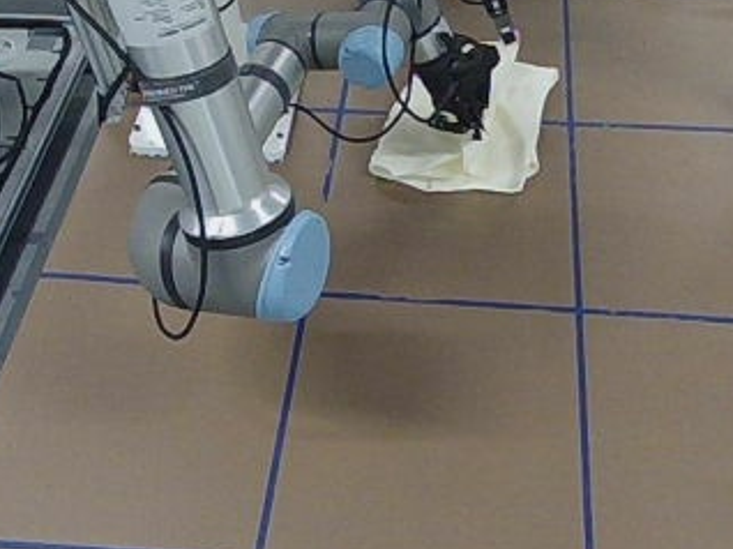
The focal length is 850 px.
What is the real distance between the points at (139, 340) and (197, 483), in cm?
24.8
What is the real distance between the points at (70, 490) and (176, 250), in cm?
40.2
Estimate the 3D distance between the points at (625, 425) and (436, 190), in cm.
48.9
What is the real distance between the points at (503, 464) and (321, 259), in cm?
38.3
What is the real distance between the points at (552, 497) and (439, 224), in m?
0.471
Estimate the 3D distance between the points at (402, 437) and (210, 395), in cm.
26.7
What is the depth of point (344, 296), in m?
1.248
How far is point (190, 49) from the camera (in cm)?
71.1
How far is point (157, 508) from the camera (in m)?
1.061
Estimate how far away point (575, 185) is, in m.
1.384
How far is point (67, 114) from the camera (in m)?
2.648
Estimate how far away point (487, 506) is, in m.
1.065
